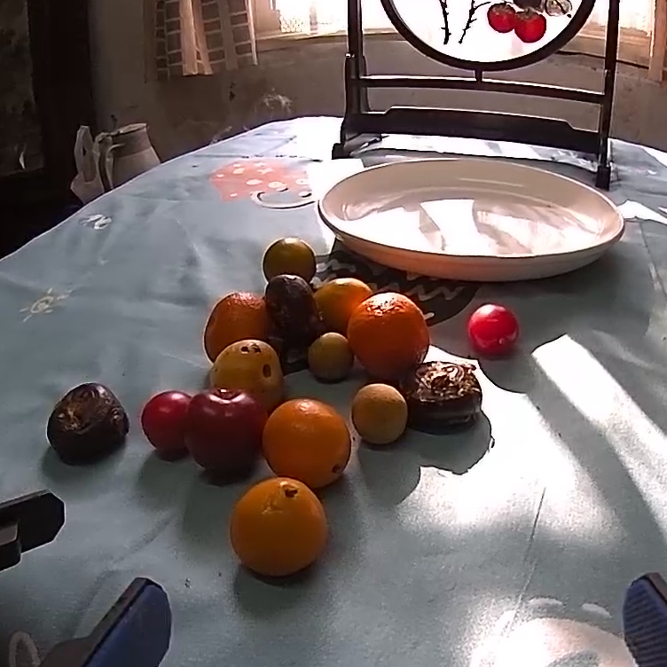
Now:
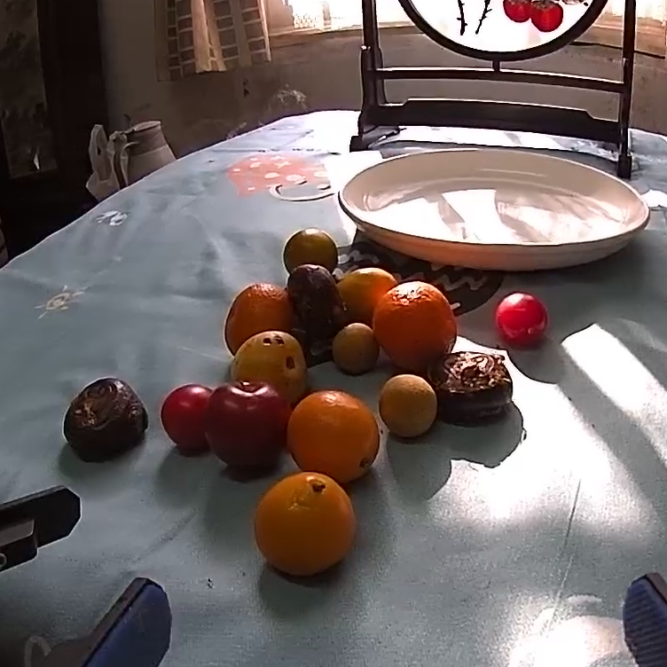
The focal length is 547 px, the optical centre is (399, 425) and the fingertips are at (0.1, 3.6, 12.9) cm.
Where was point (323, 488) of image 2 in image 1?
[295, 493]
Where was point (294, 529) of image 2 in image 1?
[268, 531]
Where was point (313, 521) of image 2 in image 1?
[285, 525]
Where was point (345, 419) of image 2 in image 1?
[318, 427]
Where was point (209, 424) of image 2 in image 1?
[188, 429]
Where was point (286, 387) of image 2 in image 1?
[262, 394]
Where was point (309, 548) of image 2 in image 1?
[282, 550]
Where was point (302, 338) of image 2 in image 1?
[279, 346]
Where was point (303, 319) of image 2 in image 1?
[281, 328]
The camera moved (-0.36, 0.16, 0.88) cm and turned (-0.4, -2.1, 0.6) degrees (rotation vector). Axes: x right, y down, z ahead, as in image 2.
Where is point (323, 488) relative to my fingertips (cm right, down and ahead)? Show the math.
Match in image 1: (295, 493)
Lens distortion: small
With the camera's turn undone = (295, 493) rotated by (0.4, 2.1, -0.6) degrees = (316, 490)
Parallax in x = 316 - 323 = -7 px, too small to triangulate
Depth ≈ 18.1 cm
Right of the camera = (x - centre x) * depth / focal length = (323 - 399) * 18.1 / 547 = -2.5 cm
Down from the camera = (y - centre y) * depth / focal length = (488 - 425) * 18.1 / 547 = 2.1 cm
From the fingertips = (right, down, depth) - fingertips = (-2.5, 2.1, 18.1) - (0.1, 3.6, 12.9) = (-2.6, -1.5, 5.2) cm
Between the fingers? no
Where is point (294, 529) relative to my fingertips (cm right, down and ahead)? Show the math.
Match in image 1: (268, 531)
Lens distortion: small
With the camera's turn undone = (268, 531) rotated by (0.4, 2.1, -0.6) degrees = (290, 527)
Parallax in x = 290 - 294 = -4 px, too small to triangulate
Depth ≈ 17.7 cm
Right of the camera = (x - centre x) * depth / focal length = (294 - 399) * 17.7 / 547 = -3.4 cm
Down from the camera = (y - centre y) * depth / focal length = (529 - 425) * 17.7 / 547 = 3.4 cm
From the fingertips = (right, down, depth) - fingertips = (-3.4, 3.4, 17.7) - (0.1, 3.6, 12.9) = (-3.5, -0.2, 4.8) cm
Between the fingers? no
